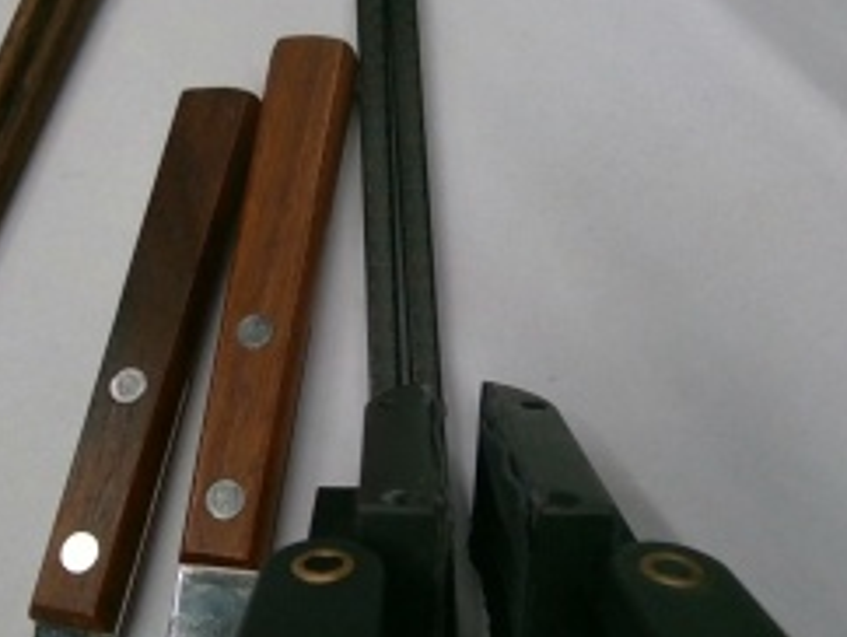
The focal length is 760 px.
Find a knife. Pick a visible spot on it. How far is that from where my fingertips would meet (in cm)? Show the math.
Where the fingertips would meet: at (437, 432), depth ~ 11.2 cm
Knife: at (313, 64), depth ~ 13.8 cm
Forward = object depth - fingertip depth = 13.8 - 11.2 = 2.6 cm
Right of the fingertips ~ -2.0 cm
Down from the fingertips ~ -6.5 cm
Total distance = sqrt(forward**2 + right**2 + down**2) = sqrt(2.6**2 + (-2.0)**2 + (-6.5)**2) = 7.3 cm
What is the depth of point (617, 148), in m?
0.136
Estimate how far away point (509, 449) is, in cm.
8.1
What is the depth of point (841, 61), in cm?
13.6
